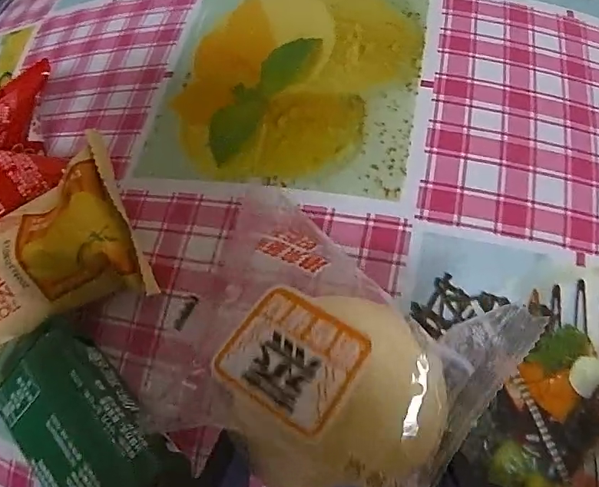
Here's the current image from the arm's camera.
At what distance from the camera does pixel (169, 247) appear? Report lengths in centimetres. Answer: Around 17.7 cm.
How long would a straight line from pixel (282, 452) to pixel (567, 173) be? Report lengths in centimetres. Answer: Around 14.2 cm.
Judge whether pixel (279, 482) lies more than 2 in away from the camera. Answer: Yes.
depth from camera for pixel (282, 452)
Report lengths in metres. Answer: Around 0.096 m.
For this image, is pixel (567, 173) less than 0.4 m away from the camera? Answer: Yes.
